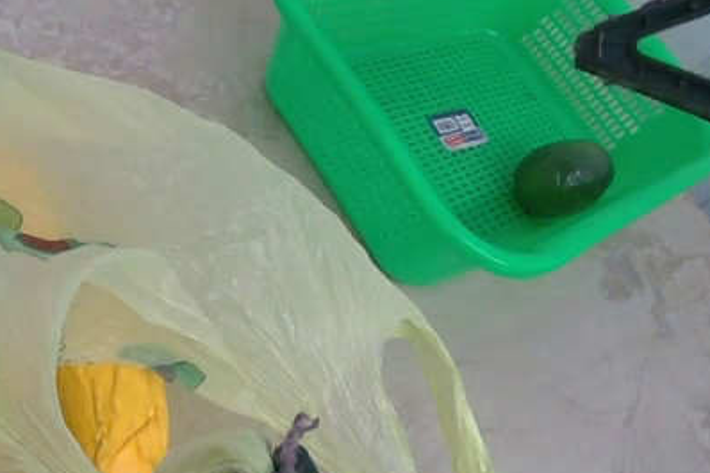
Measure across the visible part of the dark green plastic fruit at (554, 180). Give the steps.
Actual size ≈ 7.2 cm
Opposite edges: (514, 188), (612, 169)
Size in pixels = sqrt((612 - 514)^2 + (188 - 169)^2) = 100 px
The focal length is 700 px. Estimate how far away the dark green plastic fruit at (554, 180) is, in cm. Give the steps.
Distance = focal length * actual size / size in pixels = 700 * 7.2 / 100 = 50.4 cm
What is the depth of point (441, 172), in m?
0.535
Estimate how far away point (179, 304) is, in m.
0.258
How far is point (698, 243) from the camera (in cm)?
64.7
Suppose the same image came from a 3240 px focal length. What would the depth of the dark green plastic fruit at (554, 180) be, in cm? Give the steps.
Distance = focal length * actual size / size in pixels = 3240 * 7.2 / 100 = 233.3 cm
